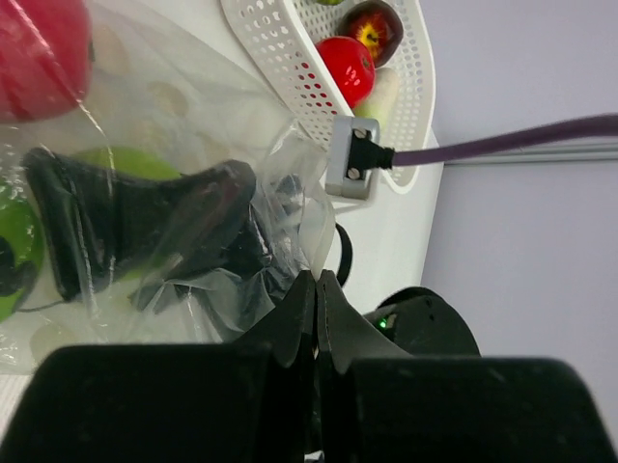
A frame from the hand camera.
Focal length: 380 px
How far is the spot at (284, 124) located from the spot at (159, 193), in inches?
Approximately 9.6 inches
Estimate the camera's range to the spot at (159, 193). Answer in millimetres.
Approximately 175 millimetres
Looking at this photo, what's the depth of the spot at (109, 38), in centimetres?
Approximately 25.1 centimetres
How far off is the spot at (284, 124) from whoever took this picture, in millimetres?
Approximately 396 millimetres
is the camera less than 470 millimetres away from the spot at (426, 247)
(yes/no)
No
